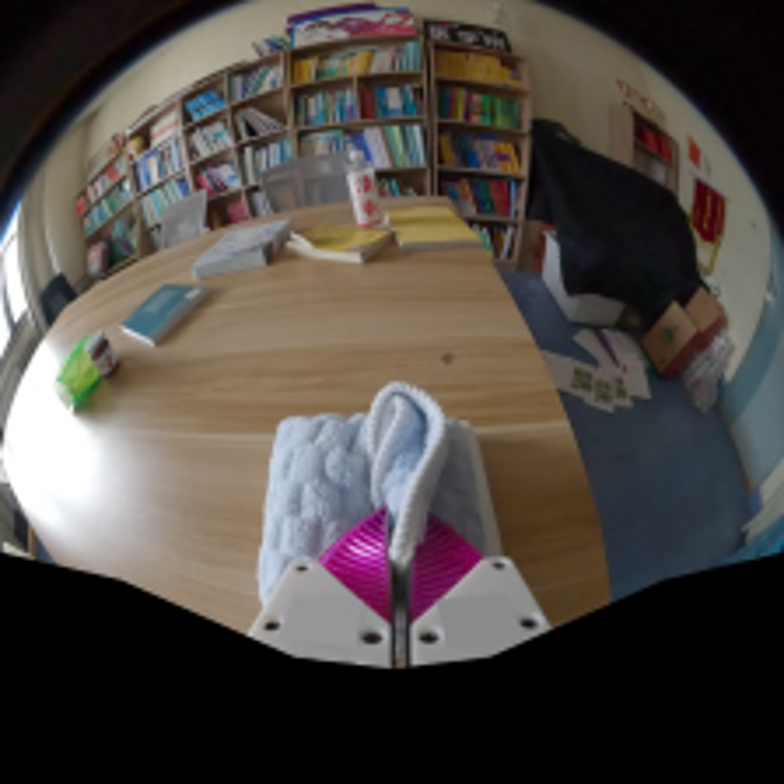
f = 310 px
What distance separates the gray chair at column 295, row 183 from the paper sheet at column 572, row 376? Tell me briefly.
About 155.3 centimeters.
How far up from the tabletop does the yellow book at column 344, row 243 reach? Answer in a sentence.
Its top is 4.0 centimeters up.
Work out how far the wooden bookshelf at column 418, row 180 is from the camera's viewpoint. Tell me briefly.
Depth: 155.1 centimeters.
